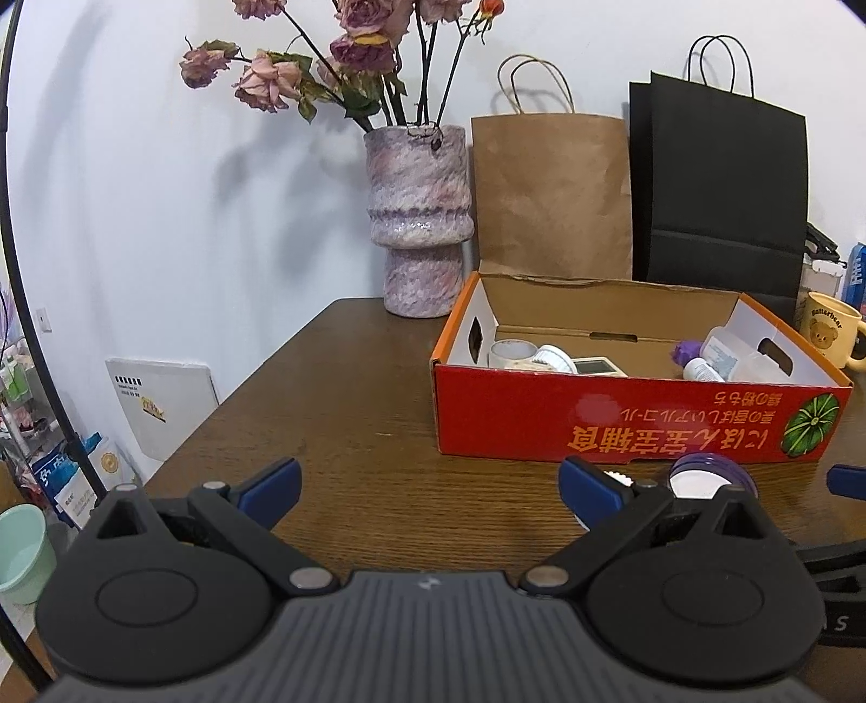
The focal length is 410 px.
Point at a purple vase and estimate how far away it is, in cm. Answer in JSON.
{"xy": [419, 184], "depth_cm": 42.3}
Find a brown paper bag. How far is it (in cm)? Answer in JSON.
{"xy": [551, 177], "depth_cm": 44.9}
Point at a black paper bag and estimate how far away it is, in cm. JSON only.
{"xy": [720, 164], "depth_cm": 35.0}
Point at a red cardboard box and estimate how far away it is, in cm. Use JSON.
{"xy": [494, 413], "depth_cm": 24.6}
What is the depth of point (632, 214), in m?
0.469
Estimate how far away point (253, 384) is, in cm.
37.8
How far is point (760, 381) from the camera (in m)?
0.248
